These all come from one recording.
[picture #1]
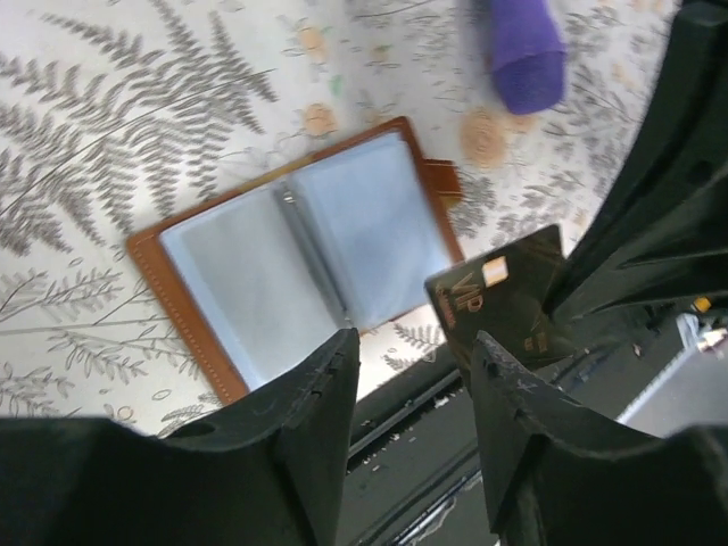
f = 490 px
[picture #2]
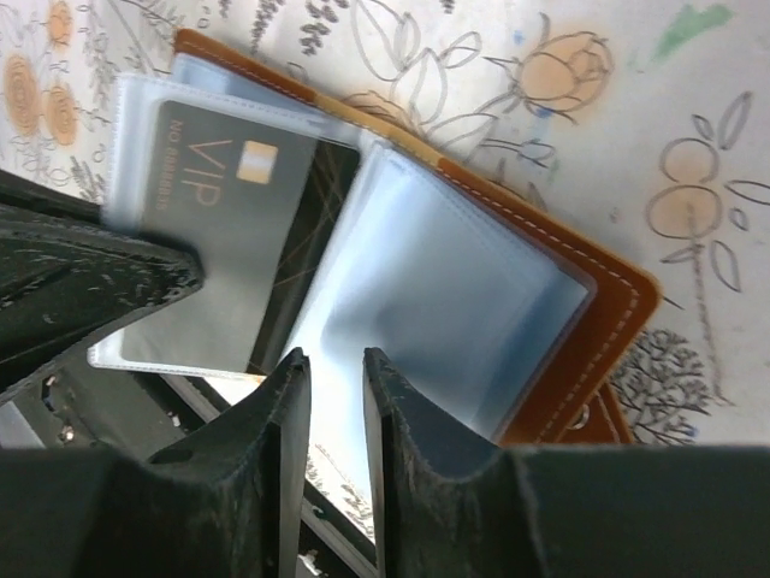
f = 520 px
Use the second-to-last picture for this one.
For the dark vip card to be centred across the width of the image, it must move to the left.
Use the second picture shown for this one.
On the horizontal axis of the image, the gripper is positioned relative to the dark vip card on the right.
